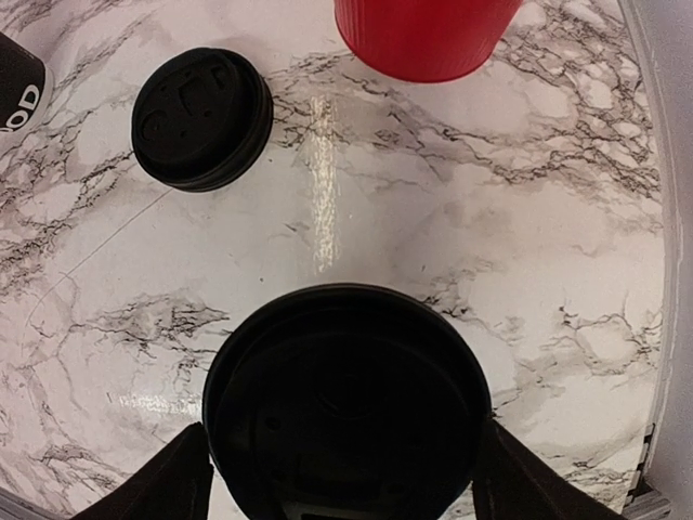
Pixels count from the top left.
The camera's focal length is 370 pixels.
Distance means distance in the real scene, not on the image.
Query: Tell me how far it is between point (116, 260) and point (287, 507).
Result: 19.7 centimetres
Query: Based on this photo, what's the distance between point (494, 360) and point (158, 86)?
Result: 25.8 centimetres
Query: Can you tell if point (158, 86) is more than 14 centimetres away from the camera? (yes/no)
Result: yes
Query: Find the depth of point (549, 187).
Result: 19.8 centimetres
